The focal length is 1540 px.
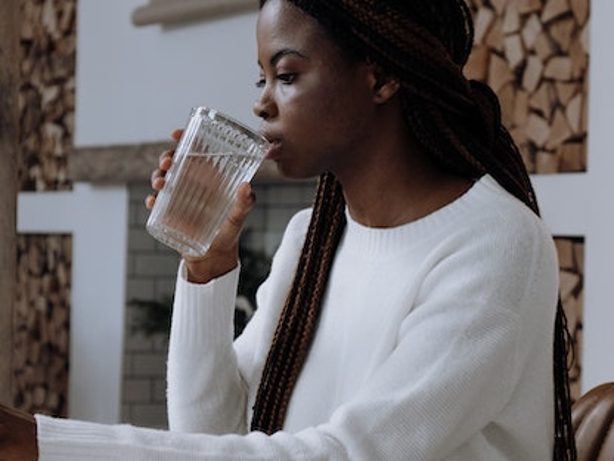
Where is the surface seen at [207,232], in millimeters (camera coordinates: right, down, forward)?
(-108, 2, 1672)

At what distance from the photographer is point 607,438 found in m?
1.75

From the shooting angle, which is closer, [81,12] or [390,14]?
[390,14]

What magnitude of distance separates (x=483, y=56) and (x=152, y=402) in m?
2.04

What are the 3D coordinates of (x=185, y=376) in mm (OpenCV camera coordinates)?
(-147, 176, 1859)

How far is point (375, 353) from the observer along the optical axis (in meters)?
1.61

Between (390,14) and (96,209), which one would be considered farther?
(96,209)

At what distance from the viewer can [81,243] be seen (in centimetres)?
537

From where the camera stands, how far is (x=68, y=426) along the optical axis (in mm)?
1336

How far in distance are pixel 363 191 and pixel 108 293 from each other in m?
3.61

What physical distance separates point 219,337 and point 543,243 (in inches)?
17.5

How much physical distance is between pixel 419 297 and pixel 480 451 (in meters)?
0.17

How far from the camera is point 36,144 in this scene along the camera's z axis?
222 inches

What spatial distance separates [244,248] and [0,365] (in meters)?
1.83

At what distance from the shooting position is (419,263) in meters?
1.62

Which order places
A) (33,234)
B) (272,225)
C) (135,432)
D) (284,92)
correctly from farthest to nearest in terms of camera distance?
(33,234) → (272,225) → (284,92) → (135,432)

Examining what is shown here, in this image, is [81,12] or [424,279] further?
[81,12]

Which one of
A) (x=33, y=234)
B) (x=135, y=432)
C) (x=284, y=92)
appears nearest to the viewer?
(x=135, y=432)

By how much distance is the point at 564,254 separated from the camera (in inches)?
140

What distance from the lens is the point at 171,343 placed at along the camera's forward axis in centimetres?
188

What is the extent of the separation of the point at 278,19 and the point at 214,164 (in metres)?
0.17

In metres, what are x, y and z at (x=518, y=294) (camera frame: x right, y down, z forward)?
(0.21, 0.06, 1.53)

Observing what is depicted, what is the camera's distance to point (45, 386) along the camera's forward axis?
5.58 m
